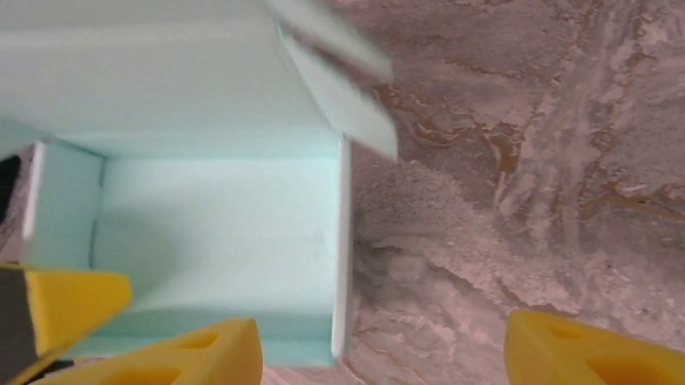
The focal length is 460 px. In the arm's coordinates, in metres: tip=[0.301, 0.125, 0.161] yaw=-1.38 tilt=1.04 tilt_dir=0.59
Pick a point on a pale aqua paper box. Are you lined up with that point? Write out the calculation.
Pale aqua paper box: pixel (191, 130)
Going straight down, the gripper lands at: (565, 364)
Offset right in the image ~ -0.115 m
Offset up in the image ~ 0.098 m
Image right, in the arm's axes = (cos(yaw), sin(yaw)) = (cos(-1.38), sin(-1.38)) = (0.190, -0.982)
Image up, in the arm's axes = (-sin(yaw), cos(yaw)) = (0.982, 0.190)
Move = offset right * image right + offset up * image up = -0.115 * (0.190, -0.982) + 0.098 * (0.982, 0.190) = (0.074, 0.132) m
New position = tip + move = (0.301, 0.125) + (0.074, 0.132) = (0.375, 0.257) m
Distance to move = sqrt(0.074**2 + 0.132**2) = 0.151 m
Lined up (within 0.02 m)? 0.151 >= 0.02, so no
